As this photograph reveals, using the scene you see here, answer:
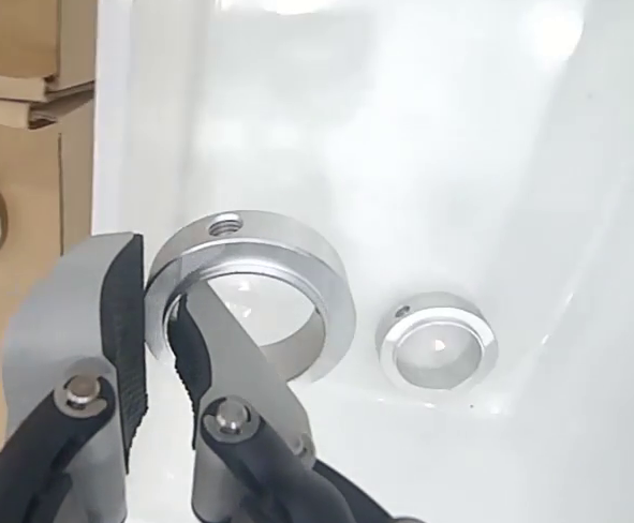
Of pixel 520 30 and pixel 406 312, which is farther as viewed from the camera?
pixel 406 312

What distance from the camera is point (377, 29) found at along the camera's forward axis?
212 mm

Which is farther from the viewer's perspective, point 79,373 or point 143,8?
point 143,8

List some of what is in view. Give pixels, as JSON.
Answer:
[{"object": "large ring", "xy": [245, 290]}, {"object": "small ring", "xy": [438, 345]}, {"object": "clear tray", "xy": [452, 33]}]

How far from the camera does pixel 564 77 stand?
0.738 feet

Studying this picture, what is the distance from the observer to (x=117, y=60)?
0.676ft

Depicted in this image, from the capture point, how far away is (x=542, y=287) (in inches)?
10.21

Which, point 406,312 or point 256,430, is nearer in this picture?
point 256,430

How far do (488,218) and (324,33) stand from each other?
103mm

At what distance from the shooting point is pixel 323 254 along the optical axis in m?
0.132

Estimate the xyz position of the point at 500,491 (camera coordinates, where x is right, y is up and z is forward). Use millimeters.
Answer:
(97, -124, 306)

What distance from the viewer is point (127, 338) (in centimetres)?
11.6

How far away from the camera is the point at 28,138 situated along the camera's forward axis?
0.216 meters

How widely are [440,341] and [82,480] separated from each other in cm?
20.1

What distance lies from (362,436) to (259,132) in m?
0.170

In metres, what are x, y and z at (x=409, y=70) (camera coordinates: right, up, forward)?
(0.034, 0.074, 0.219)

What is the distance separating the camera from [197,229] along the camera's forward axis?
128mm

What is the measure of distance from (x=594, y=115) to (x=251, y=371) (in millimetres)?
189
